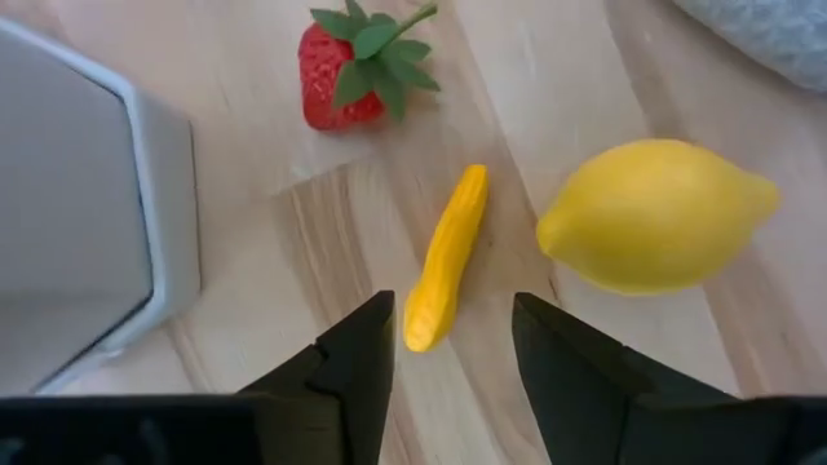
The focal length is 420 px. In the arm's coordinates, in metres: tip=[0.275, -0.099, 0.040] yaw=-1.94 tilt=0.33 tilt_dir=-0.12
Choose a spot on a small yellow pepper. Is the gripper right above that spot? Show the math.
Small yellow pepper: at (446, 270)
Going straight down, the gripper lands at: (455, 292)
Offset right in the image ≈ -0.003 m
Offset up in the image ≈ 0.007 m
Image right, in the arm's axes = (cos(yaw), sin(yaw)) = (cos(-1.94), sin(-1.94)) = (-0.361, -0.933)
Image up, in the arm's axes = (-sin(yaw), cos(yaw)) = (0.933, -0.361)
Move = offset right * image right + offset up * image up = -0.003 * (-0.361, -0.933) + 0.007 * (0.933, -0.361) = (0.008, 0.000) m
New position = tip + move = (0.275, -0.099) + (0.008, 0.000) = (0.283, -0.099) m
Length of the move = sqrt(0.008^2 + 0.000^2) = 0.008 m
Lined up (within 0.02 m)? 0.008 < 0.02, so yes
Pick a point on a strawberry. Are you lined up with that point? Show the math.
Strawberry: at (346, 75)
Going straight down, the gripper lands at: (455, 292)
Offset right in the image ≈ -0.030 m
Offset up in the image ≈ 0.063 m
Image right, in the arm's axes = (cos(yaw), sin(yaw)) = (cos(-1.94), sin(-1.94)) = (-0.361, -0.933)
Image up, in the arm's axes = (-sin(yaw), cos(yaw)) = (0.933, -0.361)
Move = offset right * image right + offset up * image up = -0.030 * (-0.361, -0.933) + 0.063 * (0.933, -0.361) = (0.070, 0.005) m
New position = tip + move = (0.275, -0.099) + (0.070, 0.005) = (0.345, -0.094) m
Length of the move = sqrt(0.070^2 + 0.005^2) = 0.070 m
Lined up (within 0.02 m)? 0.070 >= 0.02, so no
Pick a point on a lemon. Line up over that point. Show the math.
Lemon: at (657, 215)
Going straight down, the gripper lands at: (455, 292)
Offset right in the image ≈ 0.051 m
Offset up in the image ≈ 0.024 m
Image right, in the arm's axes = (cos(yaw), sin(yaw)) = (cos(-1.94), sin(-1.94)) = (-0.361, -0.933)
Image up, in the arm's axes = (-sin(yaw), cos(yaw)) = (0.933, -0.361)
Move = offset right * image right + offset up * image up = 0.051 * (-0.361, -0.933) + 0.024 * (0.933, -0.361) = (0.004, -0.056) m
New position = tip + move = (0.275, -0.099) + (0.004, -0.056) = (0.279, -0.155) m
Length of the move = sqrt(0.004^2 + (-0.056)^2) = 0.056 m
Lined up already (within 0.02 m)? 0.056 >= 0.02, so no
